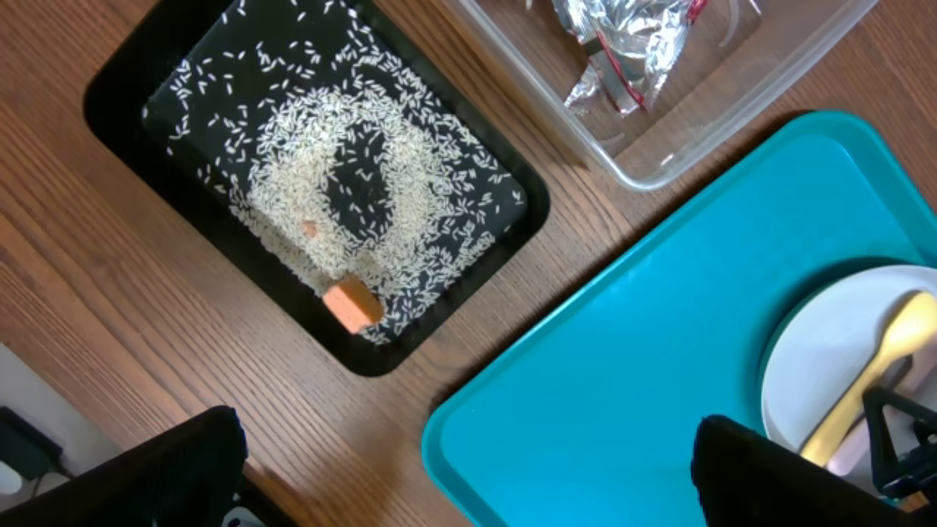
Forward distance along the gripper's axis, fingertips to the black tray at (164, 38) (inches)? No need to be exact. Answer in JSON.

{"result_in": 11}

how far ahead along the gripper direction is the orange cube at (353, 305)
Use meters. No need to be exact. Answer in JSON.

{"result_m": 0.21}

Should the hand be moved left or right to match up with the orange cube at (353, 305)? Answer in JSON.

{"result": "left"}

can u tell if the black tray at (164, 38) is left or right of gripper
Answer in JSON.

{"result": "left"}

